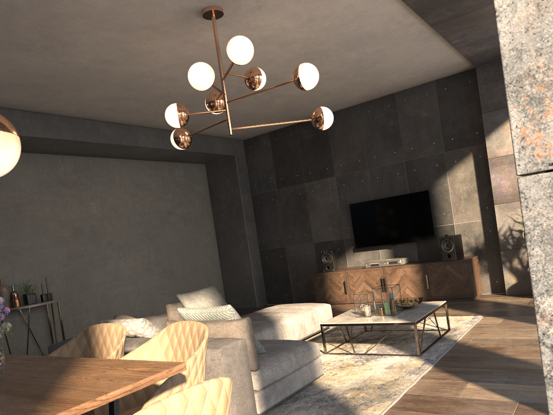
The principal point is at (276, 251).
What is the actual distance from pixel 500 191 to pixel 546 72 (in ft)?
20.2

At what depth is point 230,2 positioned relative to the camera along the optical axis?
3.73 metres

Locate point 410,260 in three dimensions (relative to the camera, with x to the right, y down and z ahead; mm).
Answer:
(2015, 134, 7162)

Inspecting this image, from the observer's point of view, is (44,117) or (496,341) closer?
(496,341)

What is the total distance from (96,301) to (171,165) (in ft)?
8.97

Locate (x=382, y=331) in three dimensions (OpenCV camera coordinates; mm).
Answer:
(1137, 864, 5137)

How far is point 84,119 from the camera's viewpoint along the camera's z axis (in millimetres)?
6104

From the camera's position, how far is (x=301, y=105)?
6992 mm

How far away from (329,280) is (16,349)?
14.3 feet

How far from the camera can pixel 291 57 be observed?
5052 millimetres

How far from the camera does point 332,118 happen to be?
393cm

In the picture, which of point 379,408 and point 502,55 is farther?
point 379,408

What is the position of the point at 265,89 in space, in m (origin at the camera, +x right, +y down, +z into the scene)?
(-0.08, -1.23, 3.65)

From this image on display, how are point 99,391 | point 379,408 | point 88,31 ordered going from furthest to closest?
point 88,31 → point 379,408 → point 99,391

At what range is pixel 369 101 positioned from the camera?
7.27m

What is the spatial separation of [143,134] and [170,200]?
1524 millimetres

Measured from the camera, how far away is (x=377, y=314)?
448 cm

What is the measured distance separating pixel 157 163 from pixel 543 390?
21.8 ft

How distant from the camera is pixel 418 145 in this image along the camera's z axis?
691 cm

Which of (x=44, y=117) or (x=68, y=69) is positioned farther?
(x=44, y=117)

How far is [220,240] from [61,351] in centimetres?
624

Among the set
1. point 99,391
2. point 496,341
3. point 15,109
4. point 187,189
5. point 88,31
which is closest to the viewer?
point 99,391

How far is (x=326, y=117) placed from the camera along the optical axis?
390cm
